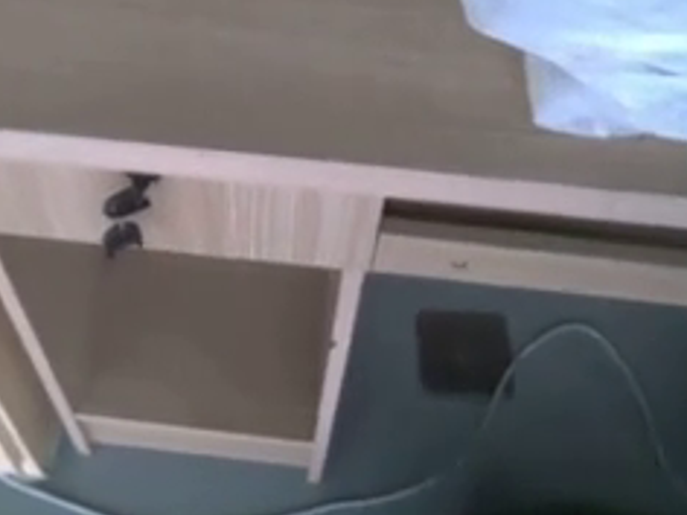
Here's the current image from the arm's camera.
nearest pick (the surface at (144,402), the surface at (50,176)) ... The surface at (50,176)
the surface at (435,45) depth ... 57.3 cm
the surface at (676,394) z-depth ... 126.9 cm
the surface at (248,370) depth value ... 110.5 cm
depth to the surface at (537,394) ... 124.9 cm
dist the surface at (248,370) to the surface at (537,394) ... 37.5 cm
